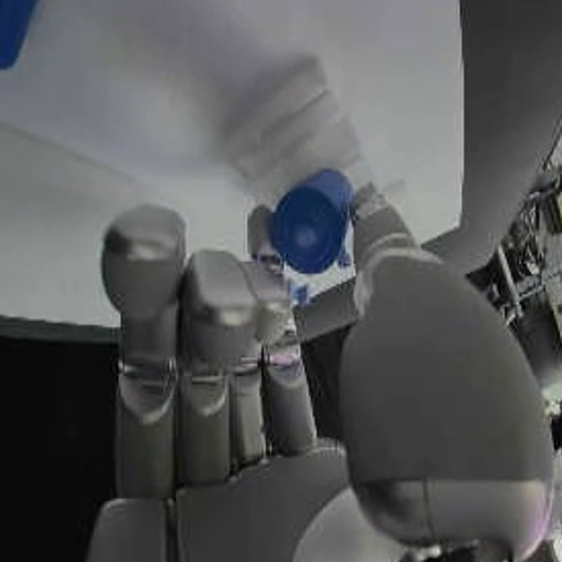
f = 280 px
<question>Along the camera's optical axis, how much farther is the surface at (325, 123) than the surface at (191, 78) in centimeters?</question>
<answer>approximately 2.1 centimeters</answer>
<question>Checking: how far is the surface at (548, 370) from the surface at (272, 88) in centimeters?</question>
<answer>approximately 144.8 centimeters</answer>
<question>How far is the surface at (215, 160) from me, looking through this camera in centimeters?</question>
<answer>approximately 14.1 centimeters</answer>
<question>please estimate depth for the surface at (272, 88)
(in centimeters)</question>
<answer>approximately 11.1 centimeters</answer>
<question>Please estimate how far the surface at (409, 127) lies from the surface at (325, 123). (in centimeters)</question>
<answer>approximately 6.1 centimeters</answer>
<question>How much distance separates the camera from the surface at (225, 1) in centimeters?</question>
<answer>approximately 7.6 centimeters</answer>
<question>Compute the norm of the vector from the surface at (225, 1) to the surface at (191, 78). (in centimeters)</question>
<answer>approximately 3.0 centimeters</answer>
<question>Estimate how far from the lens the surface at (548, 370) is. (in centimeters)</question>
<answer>approximately 83.0 centimeters</answer>
